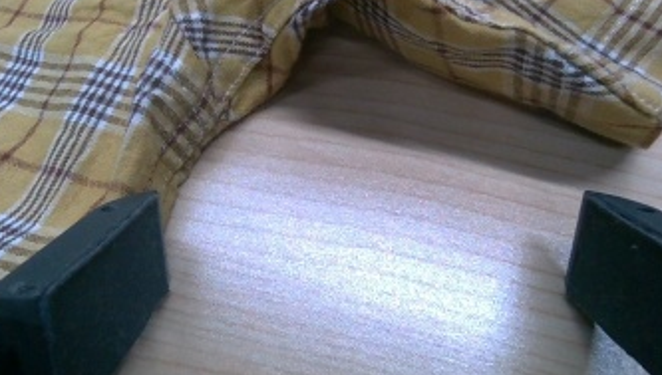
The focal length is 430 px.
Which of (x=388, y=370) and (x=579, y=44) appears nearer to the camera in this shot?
(x=388, y=370)

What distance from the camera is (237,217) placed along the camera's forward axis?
0.359 feet

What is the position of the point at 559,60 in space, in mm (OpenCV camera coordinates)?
(54, -30, 101)

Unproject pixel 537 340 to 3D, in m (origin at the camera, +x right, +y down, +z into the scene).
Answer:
(0.046, 0.034, 0.097)

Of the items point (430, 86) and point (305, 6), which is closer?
point (305, 6)

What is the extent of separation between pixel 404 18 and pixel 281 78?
0.119 feet

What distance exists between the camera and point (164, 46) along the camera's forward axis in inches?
4.11

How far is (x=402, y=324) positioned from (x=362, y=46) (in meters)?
0.08

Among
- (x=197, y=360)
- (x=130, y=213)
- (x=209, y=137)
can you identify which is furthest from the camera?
(x=209, y=137)

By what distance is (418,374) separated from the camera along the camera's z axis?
94mm

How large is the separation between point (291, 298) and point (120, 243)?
43 mm

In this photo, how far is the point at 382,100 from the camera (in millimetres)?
125

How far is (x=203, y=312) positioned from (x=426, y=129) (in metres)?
0.07

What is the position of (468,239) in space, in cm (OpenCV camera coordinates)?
(3.4, 1.3, 10.7)

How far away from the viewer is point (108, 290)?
0.221ft

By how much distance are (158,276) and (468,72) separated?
0.09 metres

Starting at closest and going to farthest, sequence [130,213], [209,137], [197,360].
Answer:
1. [130,213]
2. [197,360]
3. [209,137]

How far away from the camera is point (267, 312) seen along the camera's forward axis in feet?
0.33

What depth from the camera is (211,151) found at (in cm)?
11.7

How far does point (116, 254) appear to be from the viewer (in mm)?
69

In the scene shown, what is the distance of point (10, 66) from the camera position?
0.12 metres

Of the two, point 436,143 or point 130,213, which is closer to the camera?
point 130,213

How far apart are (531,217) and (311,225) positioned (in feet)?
0.18
